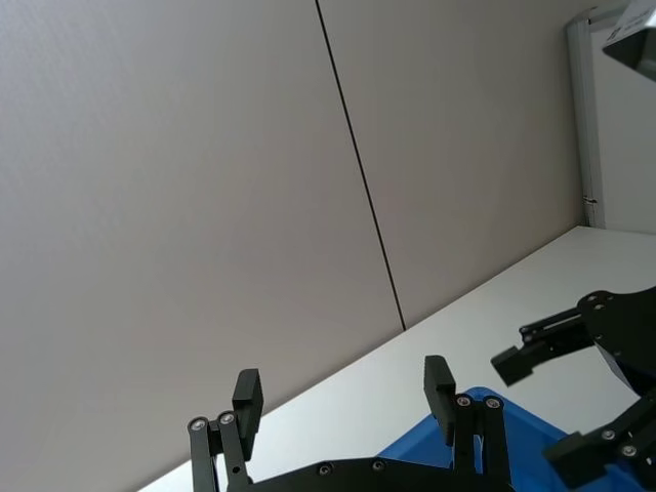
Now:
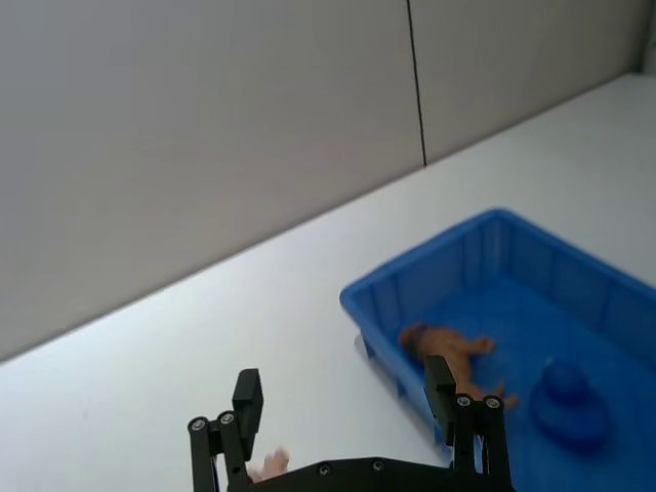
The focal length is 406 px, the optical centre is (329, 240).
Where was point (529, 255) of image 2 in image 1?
[518, 438]
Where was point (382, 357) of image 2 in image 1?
out of view
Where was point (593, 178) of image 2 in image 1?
hidden
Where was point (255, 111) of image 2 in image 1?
[231, 296]
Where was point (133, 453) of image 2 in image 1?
out of view
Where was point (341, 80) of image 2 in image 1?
[313, 260]
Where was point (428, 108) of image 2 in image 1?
[399, 275]
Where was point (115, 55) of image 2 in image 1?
[97, 261]
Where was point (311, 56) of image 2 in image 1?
[283, 243]
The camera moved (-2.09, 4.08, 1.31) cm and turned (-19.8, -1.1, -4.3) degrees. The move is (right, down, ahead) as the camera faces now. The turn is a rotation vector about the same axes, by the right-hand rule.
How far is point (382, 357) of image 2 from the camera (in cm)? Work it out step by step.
Same point in image 1: out of view, so can't triangulate
Depth by eye ≈ 28.2 cm
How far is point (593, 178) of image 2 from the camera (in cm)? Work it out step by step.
Same point in image 1: hidden, so can't triangulate
Depth by eye ≈ 49.2 cm
